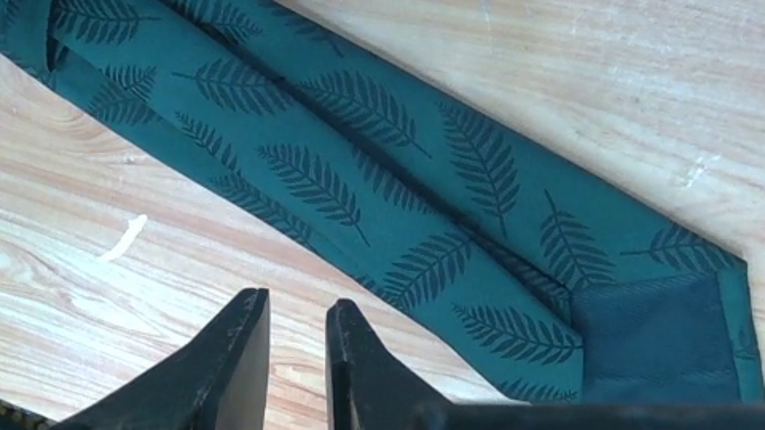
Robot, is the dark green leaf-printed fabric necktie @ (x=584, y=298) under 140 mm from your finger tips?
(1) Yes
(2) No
1
